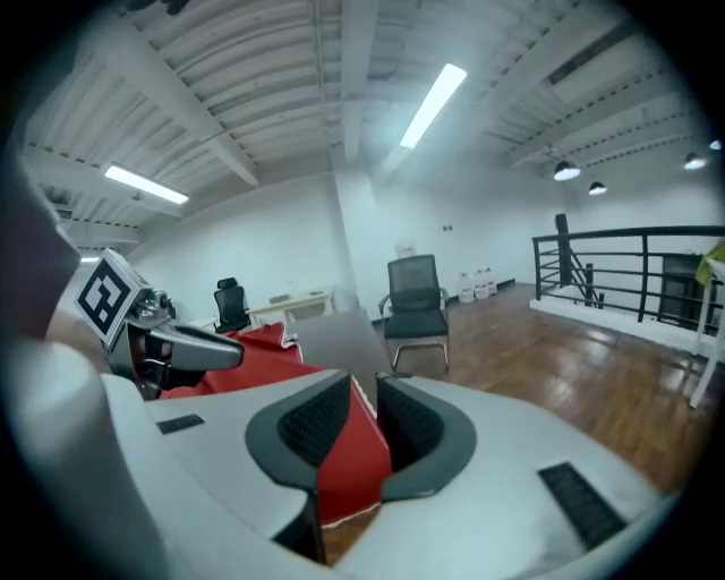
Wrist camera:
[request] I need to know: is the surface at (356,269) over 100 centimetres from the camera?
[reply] yes
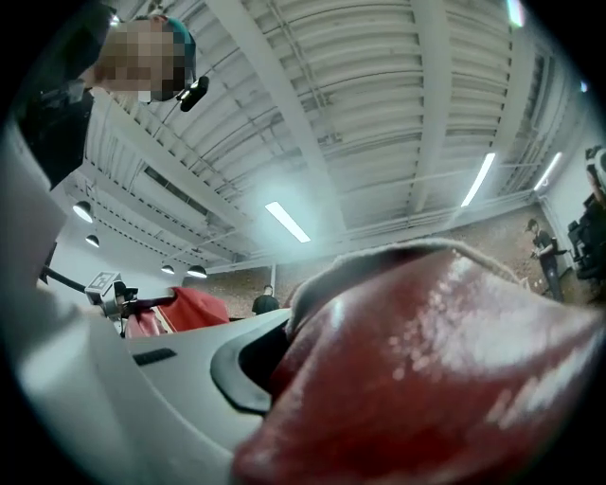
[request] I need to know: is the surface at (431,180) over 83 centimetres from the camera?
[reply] yes
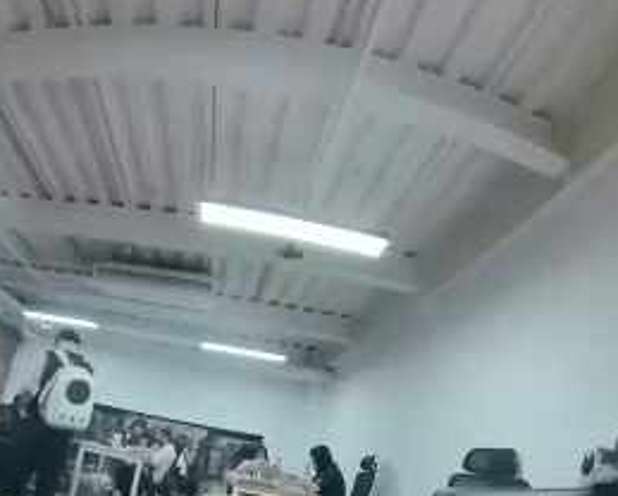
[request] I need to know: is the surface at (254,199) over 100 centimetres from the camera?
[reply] yes
